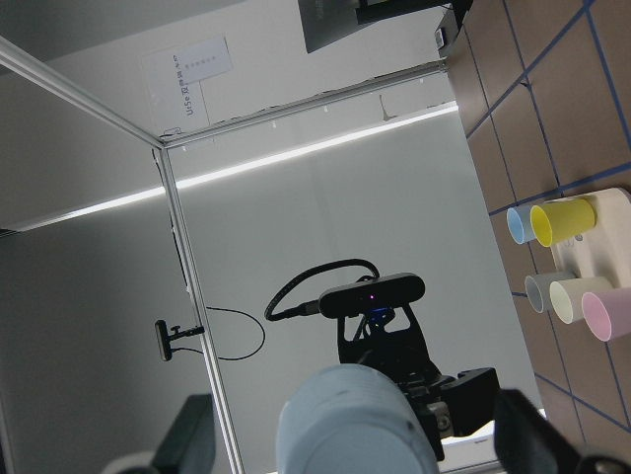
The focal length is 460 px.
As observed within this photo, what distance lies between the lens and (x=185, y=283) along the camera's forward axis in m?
1.440

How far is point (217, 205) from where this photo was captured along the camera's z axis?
8.704 feet

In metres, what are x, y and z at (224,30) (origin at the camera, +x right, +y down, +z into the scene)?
(-0.558, -1.237, 2.742)

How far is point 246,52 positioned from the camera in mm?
2725

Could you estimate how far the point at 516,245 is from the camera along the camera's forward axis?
120.4 cm

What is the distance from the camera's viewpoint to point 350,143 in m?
2.577

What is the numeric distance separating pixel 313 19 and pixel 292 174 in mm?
1365

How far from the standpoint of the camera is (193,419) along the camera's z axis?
0.129 meters

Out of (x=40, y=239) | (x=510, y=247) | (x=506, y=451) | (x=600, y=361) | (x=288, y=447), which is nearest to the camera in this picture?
(x=506, y=451)

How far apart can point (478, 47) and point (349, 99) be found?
0.487m

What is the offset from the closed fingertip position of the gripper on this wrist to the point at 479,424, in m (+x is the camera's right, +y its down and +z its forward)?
(0.084, 0.053, 0.111)

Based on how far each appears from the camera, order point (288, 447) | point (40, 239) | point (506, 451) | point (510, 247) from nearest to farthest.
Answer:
point (506, 451) → point (288, 447) → point (510, 247) → point (40, 239)

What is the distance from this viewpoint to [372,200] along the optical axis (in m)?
2.559

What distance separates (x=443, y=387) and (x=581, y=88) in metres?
0.662

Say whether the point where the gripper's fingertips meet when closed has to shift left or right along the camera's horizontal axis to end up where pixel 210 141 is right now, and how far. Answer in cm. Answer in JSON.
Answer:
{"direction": "left", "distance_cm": 37.1}

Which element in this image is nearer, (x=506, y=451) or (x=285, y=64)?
(x=506, y=451)

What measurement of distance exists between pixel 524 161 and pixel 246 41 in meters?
2.163

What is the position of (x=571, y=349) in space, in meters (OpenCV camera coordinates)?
(0.569, 0.251, 1.027)

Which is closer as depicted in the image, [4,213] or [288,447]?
[288,447]

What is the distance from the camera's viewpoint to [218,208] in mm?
2652

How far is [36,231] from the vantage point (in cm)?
273.0

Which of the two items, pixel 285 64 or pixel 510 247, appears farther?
pixel 285 64

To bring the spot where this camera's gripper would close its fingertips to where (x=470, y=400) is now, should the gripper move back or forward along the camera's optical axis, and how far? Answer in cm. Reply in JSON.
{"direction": "forward", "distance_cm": 11.4}

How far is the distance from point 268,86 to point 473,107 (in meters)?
1.715

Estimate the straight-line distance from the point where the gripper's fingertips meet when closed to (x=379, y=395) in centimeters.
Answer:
2.0

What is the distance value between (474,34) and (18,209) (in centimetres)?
275.1

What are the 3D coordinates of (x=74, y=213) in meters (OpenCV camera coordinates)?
(-1.432, -0.137, 2.699)
